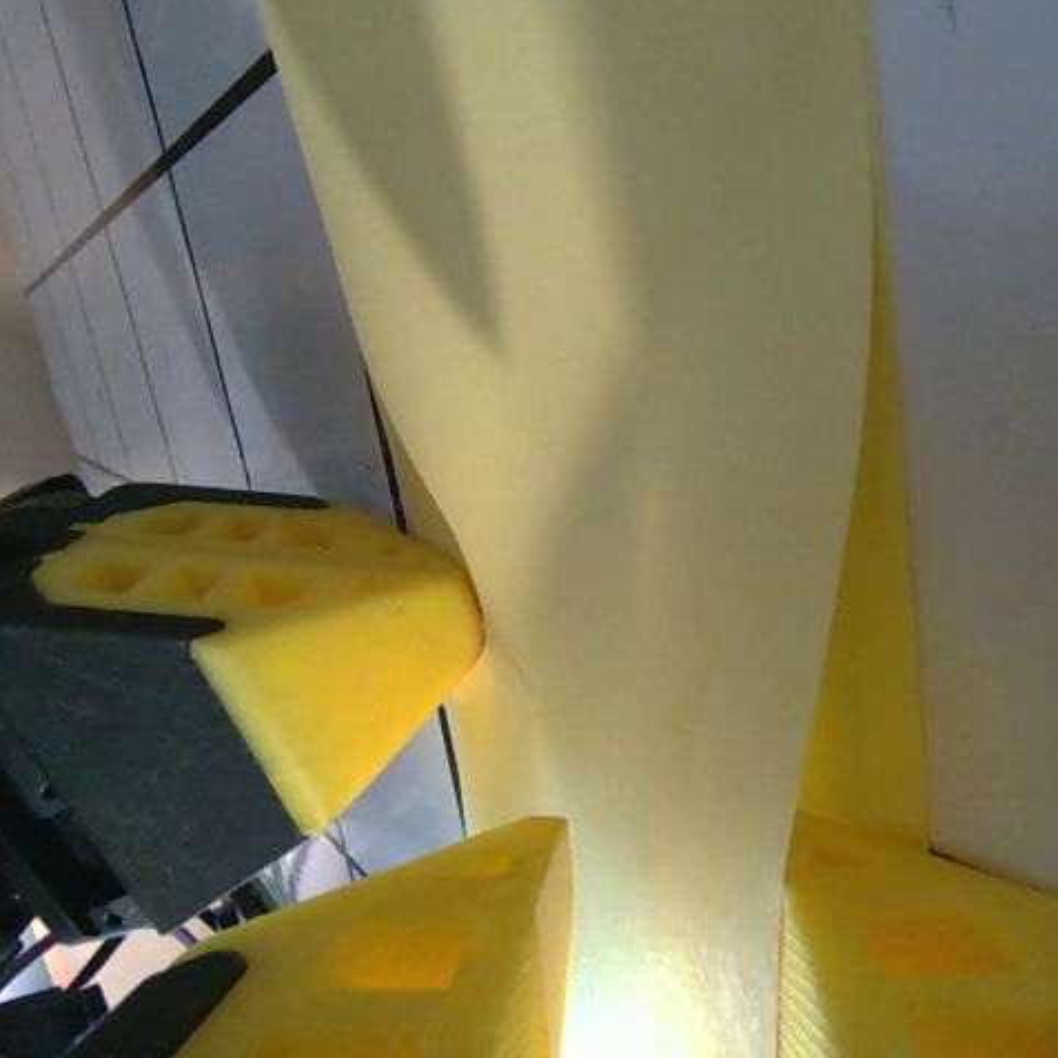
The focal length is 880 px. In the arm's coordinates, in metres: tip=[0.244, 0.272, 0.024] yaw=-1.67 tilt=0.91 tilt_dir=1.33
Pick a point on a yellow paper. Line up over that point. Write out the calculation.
Yellow paper: pixel (599, 198)
Where the gripper would land: (739, 810)
Error right in the image: about -0.021 m
Error up in the image: about 0.066 m
Image right, in the arm's axes = (cos(yaw), sin(yaw)) = (cos(-1.67), sin(-1.67)) = (-0.099, -0.995)
Image up, in the arm's axes = (-sin(yaw), cos(yaw)) = (0.995, -0.099)
Move = error right * image right + error up * image up = -0.021 * (-0.099, -0.995) + 0.066 * (0.995, -0.099) = (0.068, 0.014) m
New position = tip + move = (0.244, 0.272) + (0.068, 0.014) = (0.312, 0.286) m
Length of the move = sqrt(0.068^2 + 0.014^2) = 0.069 m
Already lined up (within 0.02 m)? 0.069 >= 0.02, so no
